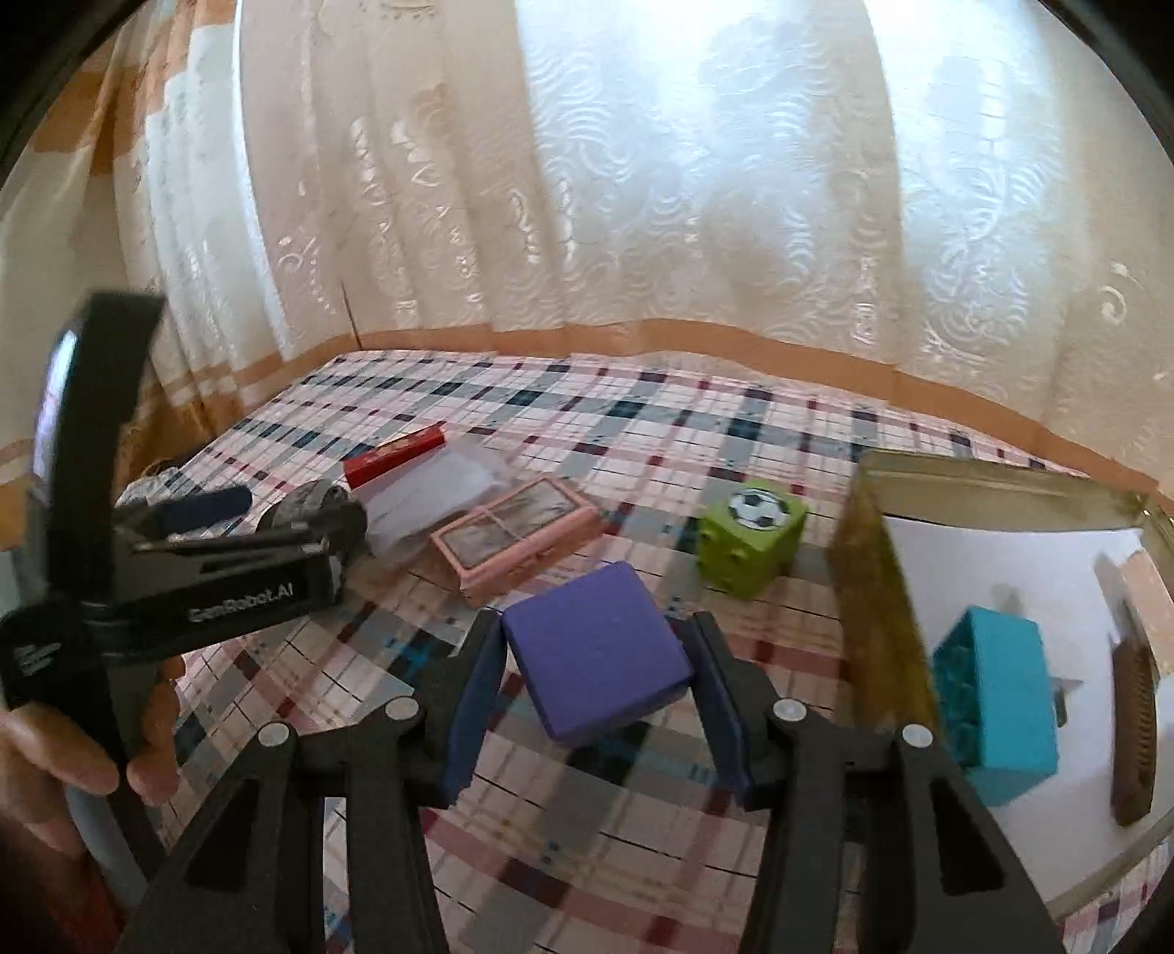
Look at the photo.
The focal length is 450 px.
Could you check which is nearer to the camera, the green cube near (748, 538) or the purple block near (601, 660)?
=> The purple block
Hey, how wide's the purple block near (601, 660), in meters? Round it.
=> 0.04 m
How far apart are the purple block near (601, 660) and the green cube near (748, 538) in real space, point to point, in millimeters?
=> 89 mm
